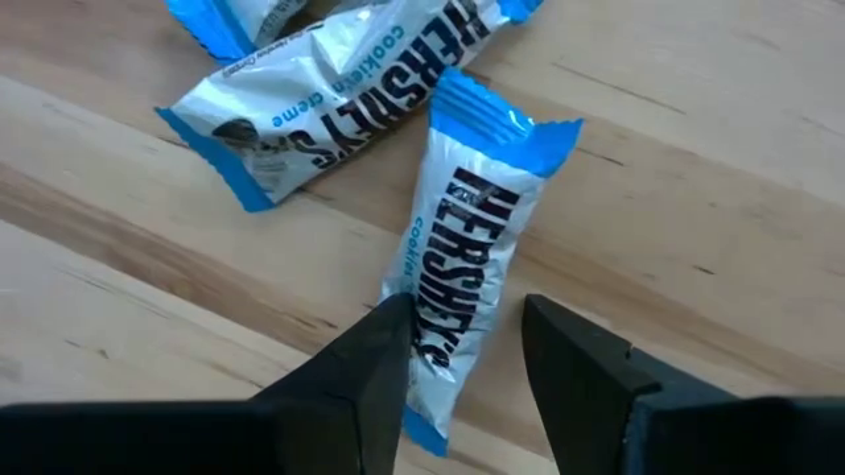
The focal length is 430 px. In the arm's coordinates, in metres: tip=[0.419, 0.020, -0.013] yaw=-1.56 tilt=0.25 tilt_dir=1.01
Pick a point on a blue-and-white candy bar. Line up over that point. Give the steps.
Blue-and-white candy bar: at (460, 257)
Spot straight below the gripper: (472, 310)
Error right in the image ~ -0.002 m
Error up in the image ~ 0.018 m
Image right, in the arm's axes = (cos(yaw), sin(yaw)) = (cos(-1.56), sin(-1.56)) = (0.011, -1.000)
Image up, in the arm's axes = (-sin(yaw), cos(yaw)) = (1.000, 0.011)
Move = error right * image right + error up * image up = -0.002 * (0.011, -1.000) + 0.018 * (1.000, 0.011) = (0.018, 0.002) m
New position = tip + move = (0.419, 0.020) + (0.018, 0.002) = (0.437, 0.022) m
Length of the move = sqrt(0.018**2 + 0.002**2) = 0.018 m
Lined up already (within 0.02 m)? 0.018 < 0.02, so yes
